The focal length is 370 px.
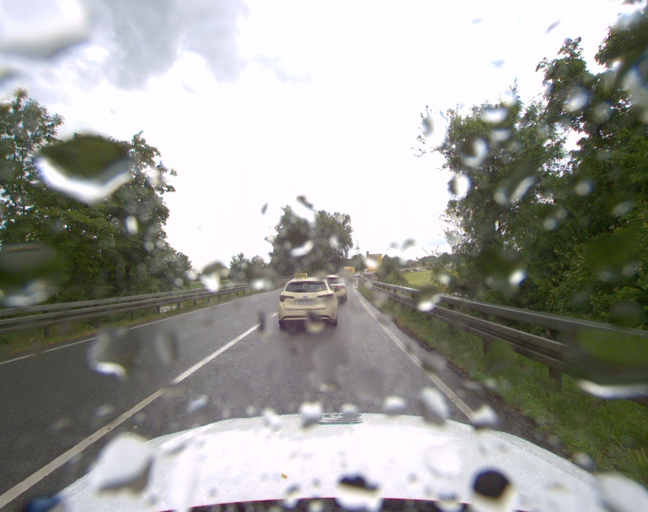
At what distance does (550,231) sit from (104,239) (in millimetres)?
15567

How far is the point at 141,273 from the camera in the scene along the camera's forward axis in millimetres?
21469

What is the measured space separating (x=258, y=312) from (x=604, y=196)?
11841 millimetres

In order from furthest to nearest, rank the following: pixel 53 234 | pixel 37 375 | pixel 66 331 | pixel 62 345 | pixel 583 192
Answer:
pixel 53 234, pixel 66 331, pixel 62 345, pixel 583 192, pixel 37 375

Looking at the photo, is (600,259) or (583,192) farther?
(583,192)

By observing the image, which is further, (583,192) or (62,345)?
(62,345)

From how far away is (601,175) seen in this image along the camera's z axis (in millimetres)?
8325

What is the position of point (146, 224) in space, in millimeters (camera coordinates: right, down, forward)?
(-8549, -1432, 17895)

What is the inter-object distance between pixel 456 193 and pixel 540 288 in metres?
10.3

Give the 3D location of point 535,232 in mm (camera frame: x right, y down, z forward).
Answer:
(4936, -521, 8608)

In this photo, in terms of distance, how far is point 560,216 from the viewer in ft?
28.3

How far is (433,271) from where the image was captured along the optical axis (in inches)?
544

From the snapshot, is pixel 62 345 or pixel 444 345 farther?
pixel 62 345

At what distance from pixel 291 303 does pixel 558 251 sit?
6.69 meters

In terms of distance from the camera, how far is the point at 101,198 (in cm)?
1538

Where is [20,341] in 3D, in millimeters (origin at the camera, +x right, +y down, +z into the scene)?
(-7966, 2223, 9620)

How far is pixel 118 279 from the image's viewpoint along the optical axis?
18372 millimetres

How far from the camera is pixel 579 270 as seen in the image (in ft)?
21.9

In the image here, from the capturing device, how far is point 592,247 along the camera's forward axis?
265 inches

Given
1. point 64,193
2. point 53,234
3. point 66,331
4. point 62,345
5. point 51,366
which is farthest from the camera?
point 64,193

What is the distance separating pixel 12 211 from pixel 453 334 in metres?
18.2

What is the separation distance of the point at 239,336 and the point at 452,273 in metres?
8.09

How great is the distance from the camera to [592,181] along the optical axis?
8039mm
